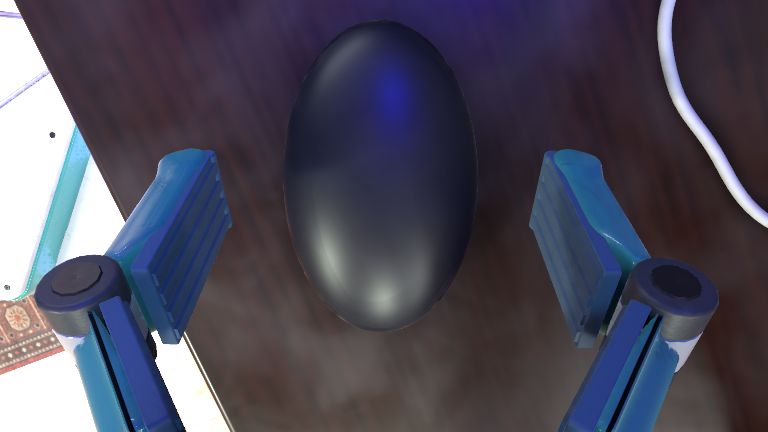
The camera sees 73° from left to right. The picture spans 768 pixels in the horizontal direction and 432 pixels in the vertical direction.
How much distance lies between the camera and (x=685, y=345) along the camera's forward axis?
9.4 centimetres

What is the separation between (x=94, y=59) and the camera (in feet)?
0.573

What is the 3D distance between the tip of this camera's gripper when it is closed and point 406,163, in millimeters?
16

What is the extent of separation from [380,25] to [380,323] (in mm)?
91

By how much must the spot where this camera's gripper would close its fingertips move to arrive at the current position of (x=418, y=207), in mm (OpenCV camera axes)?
(11, 2, 13)

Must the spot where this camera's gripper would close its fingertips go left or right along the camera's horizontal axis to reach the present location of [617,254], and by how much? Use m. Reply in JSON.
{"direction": "right", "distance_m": 0.048}

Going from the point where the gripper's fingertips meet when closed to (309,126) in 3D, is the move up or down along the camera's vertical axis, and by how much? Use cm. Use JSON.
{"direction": "up", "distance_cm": 2.1}

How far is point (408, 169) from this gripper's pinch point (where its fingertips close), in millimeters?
16

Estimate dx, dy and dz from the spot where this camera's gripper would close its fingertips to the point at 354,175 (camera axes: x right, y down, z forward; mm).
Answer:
(-7, -7, 11)

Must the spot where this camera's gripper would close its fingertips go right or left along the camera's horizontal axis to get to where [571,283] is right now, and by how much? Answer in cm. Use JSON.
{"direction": "right", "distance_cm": 4.2}

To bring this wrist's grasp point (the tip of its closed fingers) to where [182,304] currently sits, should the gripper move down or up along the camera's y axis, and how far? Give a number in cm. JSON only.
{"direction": "down", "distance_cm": 2.5}

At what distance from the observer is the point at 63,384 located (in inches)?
39.77

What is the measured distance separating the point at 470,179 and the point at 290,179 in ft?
0.179

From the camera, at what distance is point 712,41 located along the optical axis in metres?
0.169

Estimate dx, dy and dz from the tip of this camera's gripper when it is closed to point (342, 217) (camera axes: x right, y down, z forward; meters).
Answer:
(-0.011, 0.005, 0.014)

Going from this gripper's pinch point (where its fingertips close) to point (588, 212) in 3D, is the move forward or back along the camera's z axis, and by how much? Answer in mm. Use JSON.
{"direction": "back", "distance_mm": 25}

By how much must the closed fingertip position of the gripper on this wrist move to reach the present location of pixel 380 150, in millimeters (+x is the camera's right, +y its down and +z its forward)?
(0, -14, 9)

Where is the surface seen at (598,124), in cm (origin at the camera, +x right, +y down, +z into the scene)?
(7.3, -3.1, 17.6)

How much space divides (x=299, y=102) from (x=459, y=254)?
0.067 metres

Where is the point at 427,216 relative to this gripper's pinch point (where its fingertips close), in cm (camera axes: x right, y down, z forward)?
(1.4, 0.5, 1.4)
